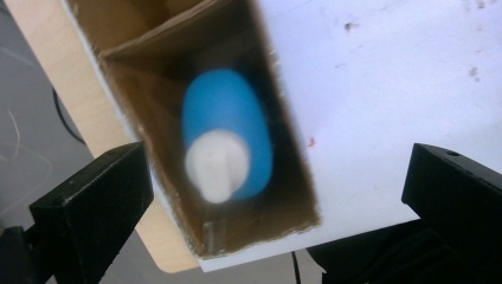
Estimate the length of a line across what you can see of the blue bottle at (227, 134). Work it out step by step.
Real span ≈ 5.2 cm
Edge pixels: (185, 141), (267, 128)
Apparent span = √((267 − 185)² + (141 − 128)²) = 83 px
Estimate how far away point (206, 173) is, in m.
0.126
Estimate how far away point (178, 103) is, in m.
0.233
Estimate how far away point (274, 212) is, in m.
0.193
